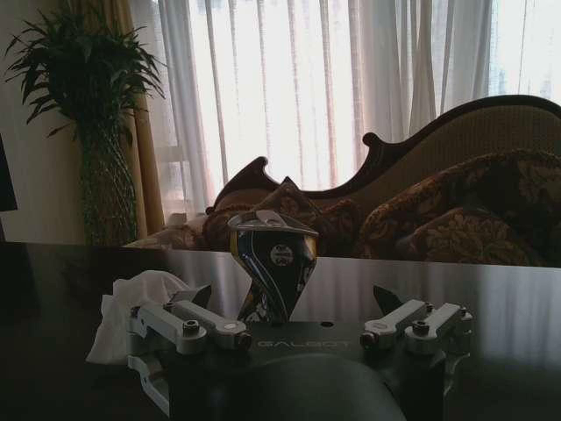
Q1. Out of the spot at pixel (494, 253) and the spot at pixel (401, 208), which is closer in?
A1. spot at pixel (494, 253)

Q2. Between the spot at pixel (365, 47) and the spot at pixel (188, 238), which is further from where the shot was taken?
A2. spot at pixel (365, 47)

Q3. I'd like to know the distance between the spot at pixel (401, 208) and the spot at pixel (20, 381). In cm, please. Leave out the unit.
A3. 125.1

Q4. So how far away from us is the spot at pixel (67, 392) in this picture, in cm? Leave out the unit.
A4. 21.3

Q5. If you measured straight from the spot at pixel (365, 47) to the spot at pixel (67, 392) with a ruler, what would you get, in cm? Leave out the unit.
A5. 219.8

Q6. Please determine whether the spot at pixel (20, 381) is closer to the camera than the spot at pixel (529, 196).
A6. Yes.

